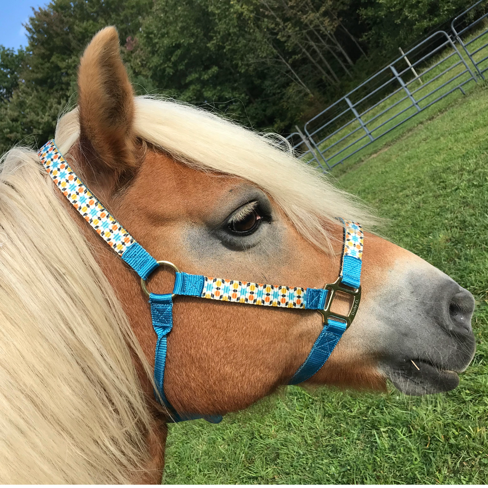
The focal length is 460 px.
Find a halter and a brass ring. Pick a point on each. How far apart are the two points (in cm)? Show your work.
Halter: pixel (216, 283), depth ≈ 51.4 cm
Brass ring: pixel (159, 263), depth ≈ 50.3 cm
Difference across the image ≈ 6.5 cm
Depth difference = 51.4 - 50.3 = 1.1 cm
Distance = √(difference across the image² + depth difference²) = √(6.5² + 1.1²) = 6.6 cm
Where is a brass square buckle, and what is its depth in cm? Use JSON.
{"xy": [331, 299], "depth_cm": 53.6}
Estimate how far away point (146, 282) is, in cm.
50.4
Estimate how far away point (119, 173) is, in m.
0.508
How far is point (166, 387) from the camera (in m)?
0.524
